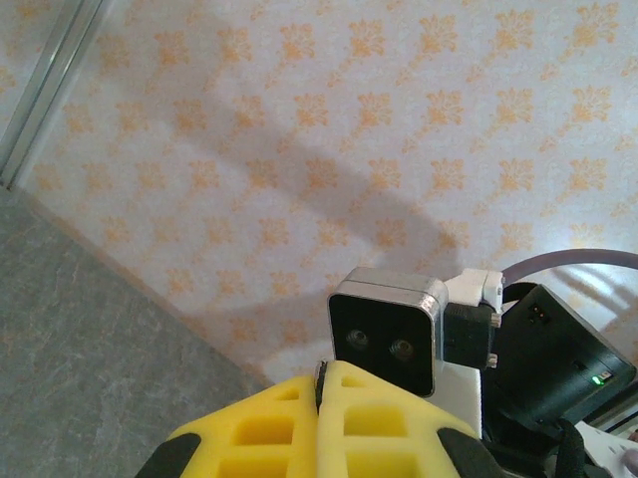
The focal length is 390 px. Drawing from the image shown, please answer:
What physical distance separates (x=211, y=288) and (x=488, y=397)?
1.821 feet

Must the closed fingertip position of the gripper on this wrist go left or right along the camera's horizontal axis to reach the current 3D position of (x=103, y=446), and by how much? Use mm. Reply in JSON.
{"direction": "left", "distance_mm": 241}

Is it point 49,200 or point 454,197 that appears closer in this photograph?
point 454,197

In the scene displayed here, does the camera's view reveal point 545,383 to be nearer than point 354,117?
Yes

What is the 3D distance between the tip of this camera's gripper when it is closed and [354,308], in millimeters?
58

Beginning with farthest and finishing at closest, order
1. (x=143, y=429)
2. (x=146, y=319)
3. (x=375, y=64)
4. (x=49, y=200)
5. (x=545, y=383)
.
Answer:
(x=49, y=200) → (x=146, y=319) → (x=375, y=64) → (x=143, y=429) → (x=545, y=383)

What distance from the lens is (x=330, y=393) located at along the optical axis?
0.252 ft

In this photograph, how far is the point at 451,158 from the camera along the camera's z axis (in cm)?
56.8

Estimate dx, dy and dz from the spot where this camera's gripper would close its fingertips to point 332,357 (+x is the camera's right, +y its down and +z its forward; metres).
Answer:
(0.032, 0.175, 0.607)

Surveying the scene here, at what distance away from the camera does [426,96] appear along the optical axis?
546 mm

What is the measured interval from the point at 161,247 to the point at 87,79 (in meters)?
0.29

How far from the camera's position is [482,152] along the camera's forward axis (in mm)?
558

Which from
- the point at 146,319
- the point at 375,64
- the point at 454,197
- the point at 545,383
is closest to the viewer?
the point at 545,383

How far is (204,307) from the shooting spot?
2.315 ft

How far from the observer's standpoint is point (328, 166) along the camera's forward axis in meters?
0.60

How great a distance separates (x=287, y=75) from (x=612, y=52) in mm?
424

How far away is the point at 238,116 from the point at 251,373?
460 mm

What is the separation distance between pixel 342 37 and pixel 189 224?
375mm

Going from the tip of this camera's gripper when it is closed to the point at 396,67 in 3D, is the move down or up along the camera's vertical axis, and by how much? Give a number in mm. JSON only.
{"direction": "up", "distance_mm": 274}

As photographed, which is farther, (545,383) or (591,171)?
(591,171)

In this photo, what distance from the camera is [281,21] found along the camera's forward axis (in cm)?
54.3

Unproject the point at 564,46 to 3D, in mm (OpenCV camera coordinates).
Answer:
(323, -250, 501)

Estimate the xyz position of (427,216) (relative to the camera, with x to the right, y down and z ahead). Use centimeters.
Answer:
(17.3, -3.6, 60.0)

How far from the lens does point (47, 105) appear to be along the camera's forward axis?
1.994 feet

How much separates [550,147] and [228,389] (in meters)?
0.60

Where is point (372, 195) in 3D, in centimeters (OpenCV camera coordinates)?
(8.9, -6.8, 60.2)

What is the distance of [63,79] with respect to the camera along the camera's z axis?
59.4cm
